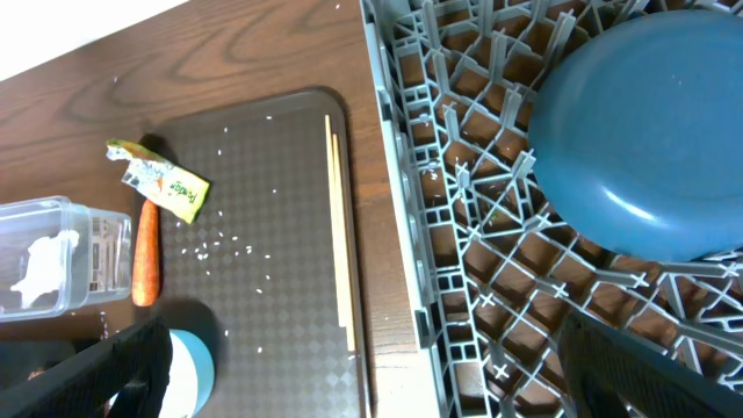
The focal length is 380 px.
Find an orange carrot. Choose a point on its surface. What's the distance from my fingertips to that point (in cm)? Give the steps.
Where the fingertips would meet: pixel (367, 345), depth: about 9.5 cm
Orange carrot: pixel (145, 278), depth: about 46.0 cm
Ahead = object depth - fingertip depth = 46.0 - 9.5 = 36.5 cm
Right of the fingertips: about -27.3 cm
Down from the fingertips: about 5.3 cm
Straight-line distance = sqrt(ahead^2 + right^2 + down^2) = sqrt(36.5^2 + (-27.3)^2 + 5.3^2) = 45.9 cm
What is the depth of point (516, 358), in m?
0.35
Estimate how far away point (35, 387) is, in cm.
6.3
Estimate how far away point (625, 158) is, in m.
0.27
